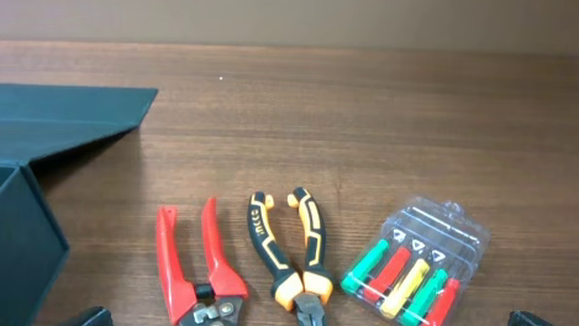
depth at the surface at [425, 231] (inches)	12
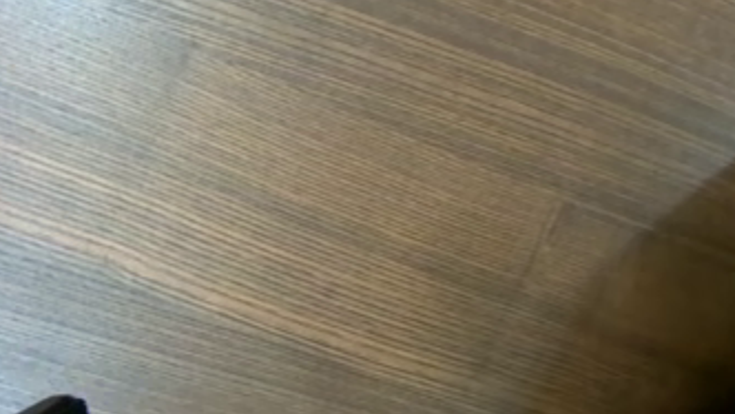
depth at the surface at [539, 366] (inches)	13
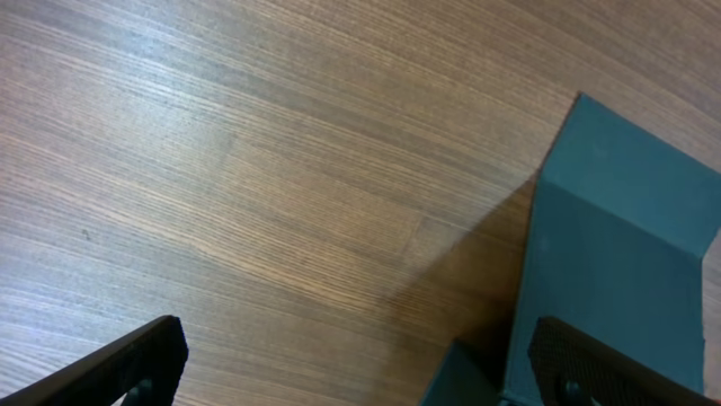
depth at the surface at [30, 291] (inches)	11
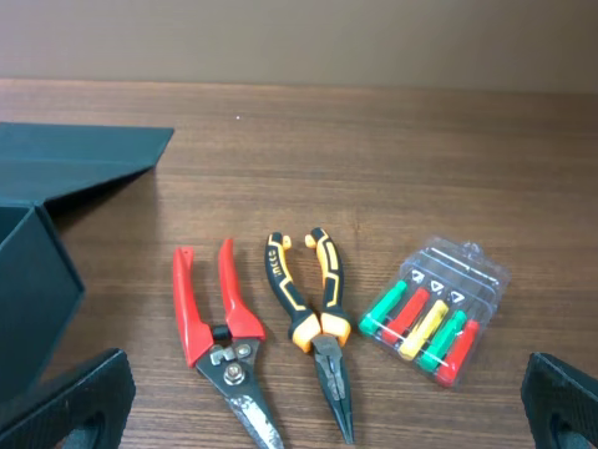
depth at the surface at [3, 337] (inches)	9
